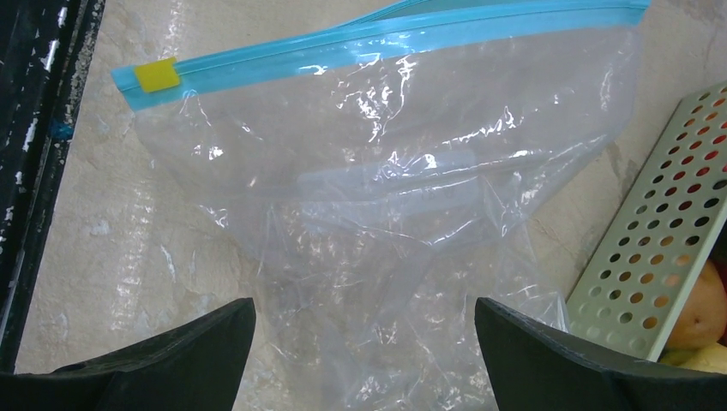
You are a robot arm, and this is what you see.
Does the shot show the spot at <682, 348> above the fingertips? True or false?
False.

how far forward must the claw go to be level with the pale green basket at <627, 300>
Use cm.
Still 4.9 centimetres.

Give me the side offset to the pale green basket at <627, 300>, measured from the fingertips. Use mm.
From here, 166 millimetres right.

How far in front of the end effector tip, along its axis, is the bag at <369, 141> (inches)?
Around 2.1 inches to go.

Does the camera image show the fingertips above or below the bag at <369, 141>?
In the camera image, the fingertips are below the bag at <369, 141>.

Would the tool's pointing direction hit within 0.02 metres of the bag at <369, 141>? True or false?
False.

